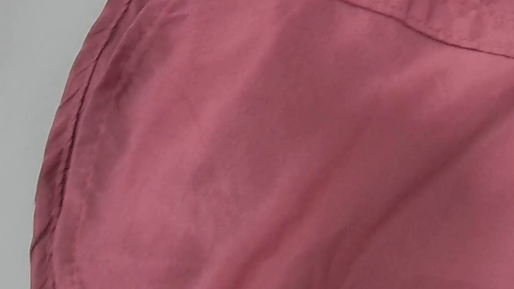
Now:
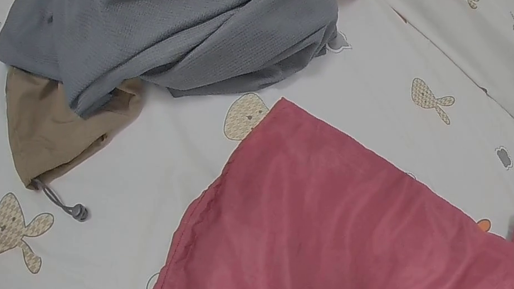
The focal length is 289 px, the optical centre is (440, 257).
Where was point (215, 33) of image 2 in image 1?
out of view
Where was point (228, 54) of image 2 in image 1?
out of view
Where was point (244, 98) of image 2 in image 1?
out of view
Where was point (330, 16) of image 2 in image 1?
out of view
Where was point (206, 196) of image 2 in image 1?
out of view
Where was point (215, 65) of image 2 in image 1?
out of view
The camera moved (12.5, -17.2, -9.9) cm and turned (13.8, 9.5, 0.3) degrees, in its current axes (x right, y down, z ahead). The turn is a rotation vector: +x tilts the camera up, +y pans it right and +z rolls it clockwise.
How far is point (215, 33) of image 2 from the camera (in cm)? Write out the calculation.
Match in image 1: out of view, so can't triangulate
Depth ≈ 15.9 cm
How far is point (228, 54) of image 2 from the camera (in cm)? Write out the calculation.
Match in image 1: out of view, so can't triangulate
Depth ≈ 18.2 cm
